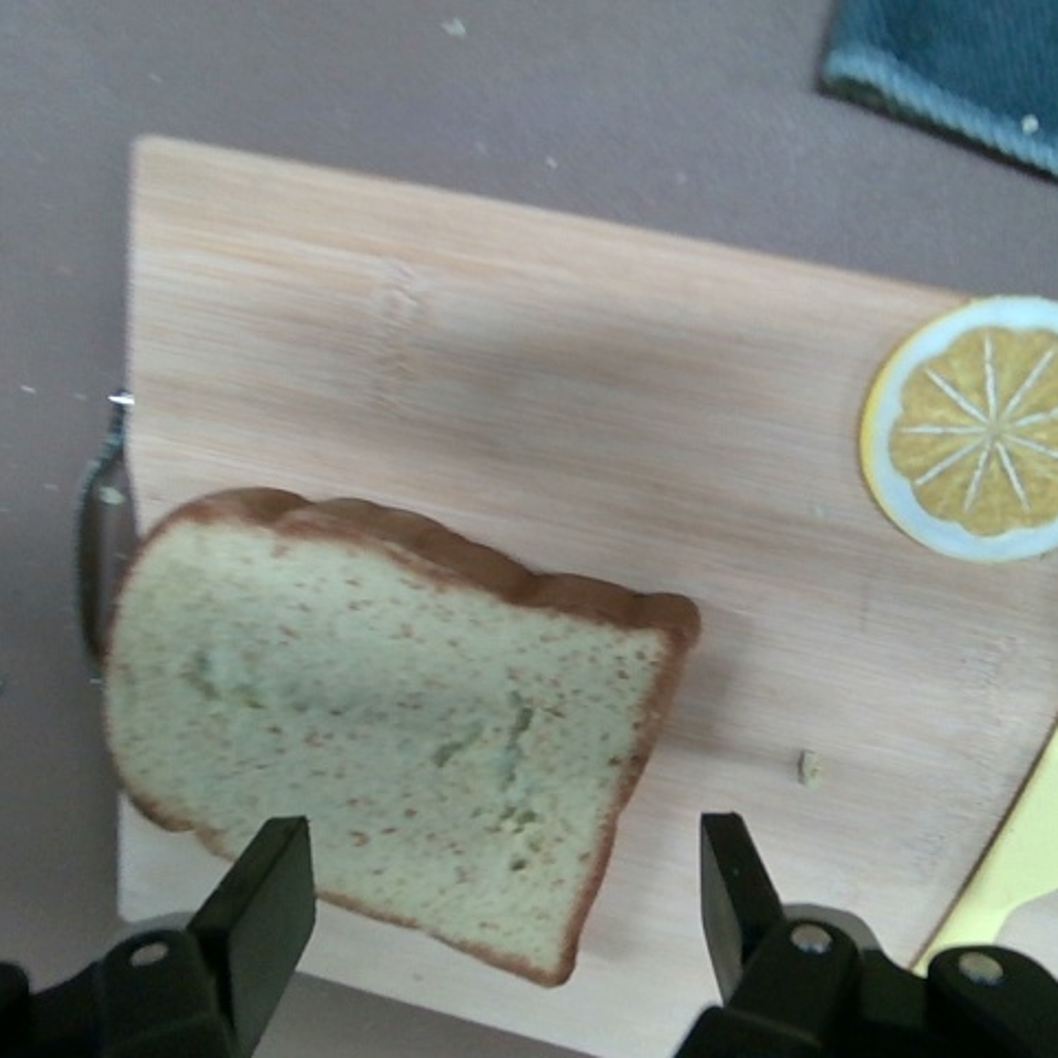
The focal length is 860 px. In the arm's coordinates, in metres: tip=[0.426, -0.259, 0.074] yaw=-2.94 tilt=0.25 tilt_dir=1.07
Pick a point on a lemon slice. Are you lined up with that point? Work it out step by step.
Lemon slice: at (1003, 426)
Where the gripper would land: (548, 717)
Offset right in the image ~ 0.100 m
Offset up in the image ~ 0.070 m
Image right, in the arm's axes = (cos(yaw), sin(yaw)) = (cos(-2.94), sin(-2.94)) = (-0.980, -0.200)
Image up, in the arm's axes = (-sin(yaw), cos(yaw)) = (0.200, -0.980)
Move = offset right * image right + offset up * image up = 0.100 * (-0.980, -0.200) + 0.070 * (0.200, -0.980) = (-0.084, -0.089) m
Target = tip + move = (0.426, -0.259) + (-0.084, -0.089) = (0.342, -0.348) m
Distance to move = sqrt((-0.084)**2 + (-0.089)**2) = 0.122 m
Lined up (within 0.02 m)? 0.122 >= 0.02, so no
